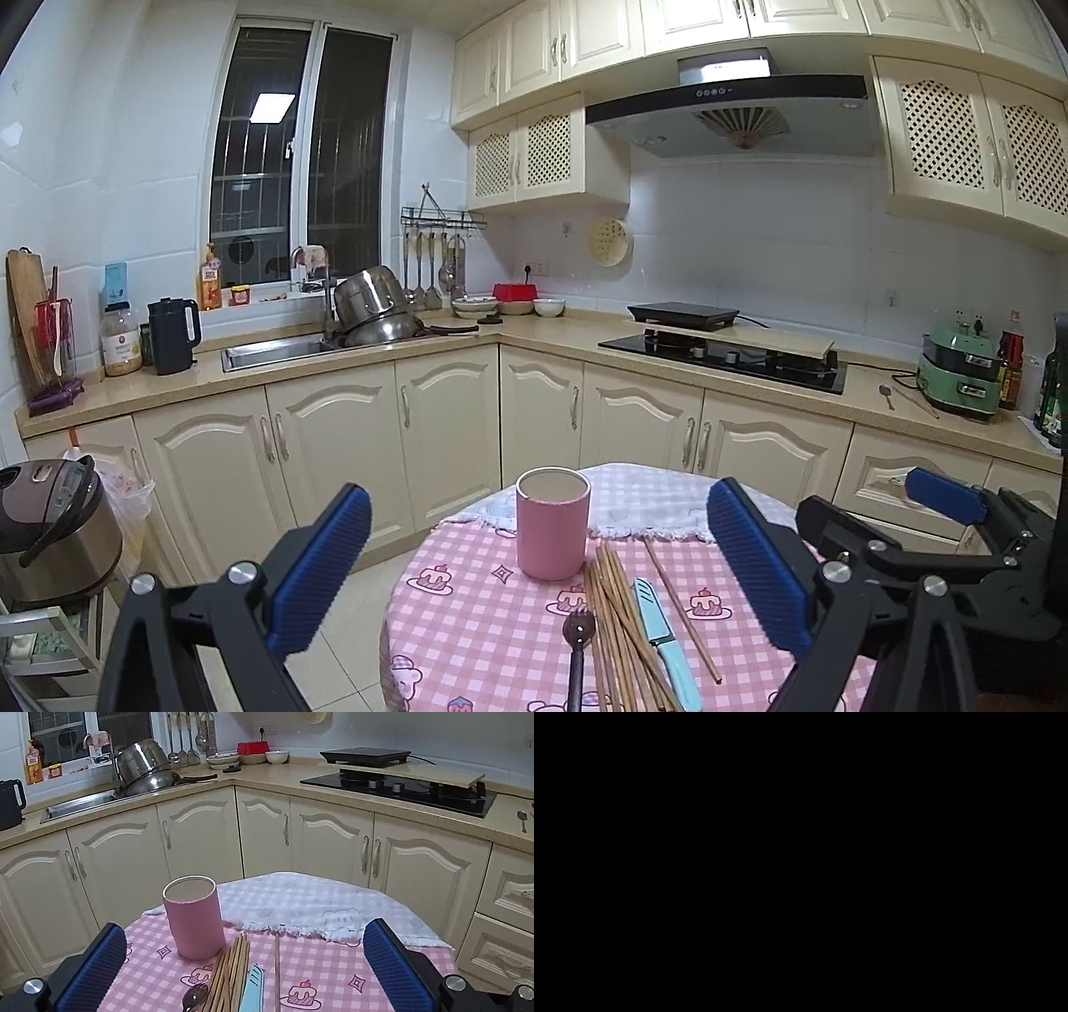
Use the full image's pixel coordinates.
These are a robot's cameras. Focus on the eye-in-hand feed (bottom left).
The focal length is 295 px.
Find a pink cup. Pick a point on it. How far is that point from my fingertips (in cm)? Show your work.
Where the fingertips would meet: at (249, 921), depth ≈ 12.9 cm
Pink cup: at (192, 917), depth ≈ 39.8 cm
Ahead = object depth − fingertip depth = 39.8 − 12.9 = 26.9 cm
Right of the fingertips ≈ -7.7 cm
Down from the fingertips ≈ 7.3 cm
Distance = √(ahead² + right² + down²) = √(26.9² + (-7.7)² + 7.3²) = 28.9 cm
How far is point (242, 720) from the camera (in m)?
2.071
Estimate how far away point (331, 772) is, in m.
1.411
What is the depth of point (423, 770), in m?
0.967
